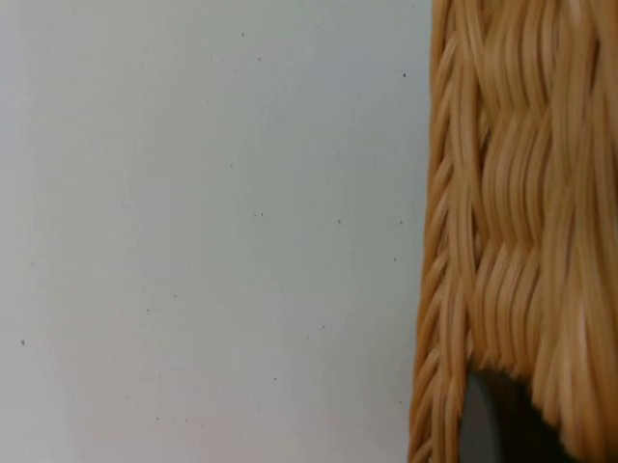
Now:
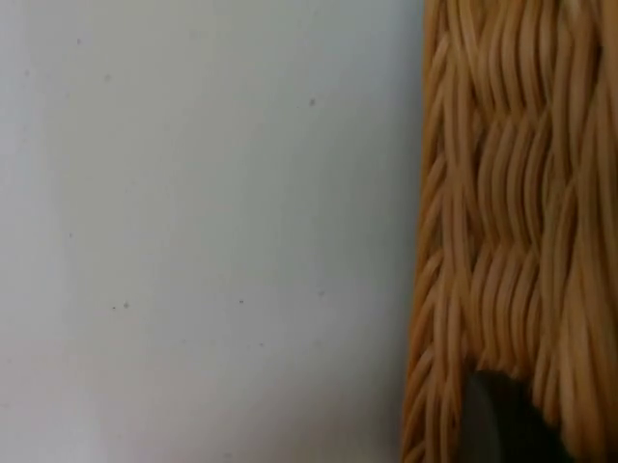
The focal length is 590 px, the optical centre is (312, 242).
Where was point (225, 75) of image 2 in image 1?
[327, 62]
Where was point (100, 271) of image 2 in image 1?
[243, 192]
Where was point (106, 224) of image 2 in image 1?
[247, 162]
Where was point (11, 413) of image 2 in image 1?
[189, 272]
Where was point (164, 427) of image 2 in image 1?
[280, 298]
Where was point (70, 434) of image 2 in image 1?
[222, 291]
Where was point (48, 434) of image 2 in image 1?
[210, 289]
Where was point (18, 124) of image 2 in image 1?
[197, 97]
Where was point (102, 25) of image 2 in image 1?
[248, 32]
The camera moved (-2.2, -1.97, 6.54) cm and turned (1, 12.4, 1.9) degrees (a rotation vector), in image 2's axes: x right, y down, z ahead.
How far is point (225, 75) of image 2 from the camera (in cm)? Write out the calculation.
In image 1: (327, 62)
Lens distortion: small
With the camera's turn undone = (327, 62) rotated by (-1, -12.4, -1.9) degrees = (192, 72)
Parallax in x = 192 − 225 = -33 px
Pixels from centre = 192 − 312 = -120 px
Depth = (focal length × move right − pixels from centre × move ahead) / parallax = (590 × (-2.2) − (-120) × 6.54) / (-33) = (-1298 − (-784.8)) / (-33) = -513.2 / (-33) = 15.6 cm
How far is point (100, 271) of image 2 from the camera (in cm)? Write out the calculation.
In image 1: (243, 192)
Lens distortion: small
With the camera's turn undone = (243, 192) rotated by (-1, -12.4, -1.9) degrees = (107, 205)
Parallax in y = 205 − 271 = -66 px
Pixels from centre = 205 − 242 = -37 px
Depth = (focal length × move down − pixels from centre × move ahead) / parallax = (590 × (-1.97) − (-37) × 6.54) / (-66) = (-1162.3 − (-241.98)) / (-66) = -920.32 / (-66) = 13.9 cm
